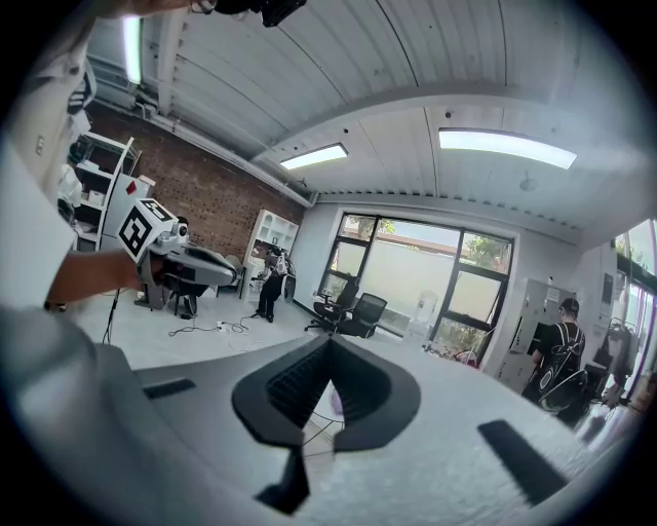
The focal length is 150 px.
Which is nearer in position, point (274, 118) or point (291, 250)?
point (274, 118)

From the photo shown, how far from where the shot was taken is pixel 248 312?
2543 mm

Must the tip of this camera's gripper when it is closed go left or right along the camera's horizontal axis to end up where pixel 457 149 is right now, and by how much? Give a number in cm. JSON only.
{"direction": "right", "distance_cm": 145.2}

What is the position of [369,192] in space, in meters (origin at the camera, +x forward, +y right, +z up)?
(3.144, 0.847, 1.425)

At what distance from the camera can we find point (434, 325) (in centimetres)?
226.8

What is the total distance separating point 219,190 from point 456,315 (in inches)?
197.81

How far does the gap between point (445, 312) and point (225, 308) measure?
3785 millimetres

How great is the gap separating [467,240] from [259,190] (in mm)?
4443

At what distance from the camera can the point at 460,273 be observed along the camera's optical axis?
221.0 cm

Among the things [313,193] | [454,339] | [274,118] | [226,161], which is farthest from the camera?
[313,193]

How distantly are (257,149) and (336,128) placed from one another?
179.9 cm

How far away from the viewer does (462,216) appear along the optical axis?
209.0 centimetres

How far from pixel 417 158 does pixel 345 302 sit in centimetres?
252.6

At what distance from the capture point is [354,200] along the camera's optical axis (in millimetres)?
3349

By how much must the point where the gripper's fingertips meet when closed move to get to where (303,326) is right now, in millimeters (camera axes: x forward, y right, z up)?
(2712, -503, -1251)

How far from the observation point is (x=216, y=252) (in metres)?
2.882

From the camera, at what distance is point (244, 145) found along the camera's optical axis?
2421mm

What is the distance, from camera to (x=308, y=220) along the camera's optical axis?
4.285 metres

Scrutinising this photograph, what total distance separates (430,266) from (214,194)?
4468 mm

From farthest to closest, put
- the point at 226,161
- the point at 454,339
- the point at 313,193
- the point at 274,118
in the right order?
the point at 313,193 → the point at 226,161 → the point at 454,339 → the point at 274,118

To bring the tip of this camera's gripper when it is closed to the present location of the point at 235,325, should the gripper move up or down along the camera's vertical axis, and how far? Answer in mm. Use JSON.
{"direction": "down", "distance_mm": 950}

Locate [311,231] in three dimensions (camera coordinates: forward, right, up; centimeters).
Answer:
(411.8, -49.4, 72.7)

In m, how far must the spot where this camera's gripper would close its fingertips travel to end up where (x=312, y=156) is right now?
2.293

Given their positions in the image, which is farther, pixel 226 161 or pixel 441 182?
pixel 226 161

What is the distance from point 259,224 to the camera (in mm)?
3259

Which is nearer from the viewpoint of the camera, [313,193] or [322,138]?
[322,138]

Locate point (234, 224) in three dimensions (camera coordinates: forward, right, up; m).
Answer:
(3.057, -2.097, 0.751)
